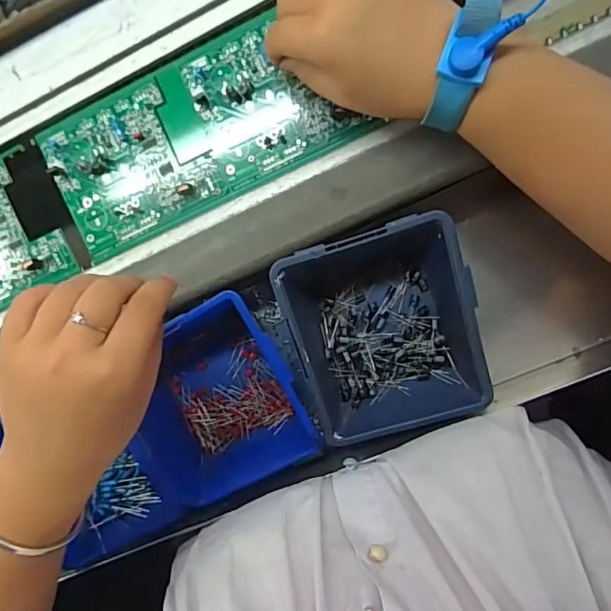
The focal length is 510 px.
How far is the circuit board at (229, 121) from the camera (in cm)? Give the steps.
Edge pixels: (92, 263), (375, 121)
Actual span ≈ 20.9 cm
Span in pixels = √((375 - 92)² + (263 - 121)²) = 317 px
Distance from the camera = focal length · actual span / span in pixels = 510 · 20.9 / 317 = 33.6 cm
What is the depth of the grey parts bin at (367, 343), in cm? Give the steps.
Edge pixels: (361, 233), (423, 426)
Actual span ≈ 14.2 cm
Span in pixels = √((423 - 361)² + (426 - 233)²) = 203 px
Distance from the camera = focal length · actual span / span in pixels = 510 · 14.2 / 203 = 35.7 cm
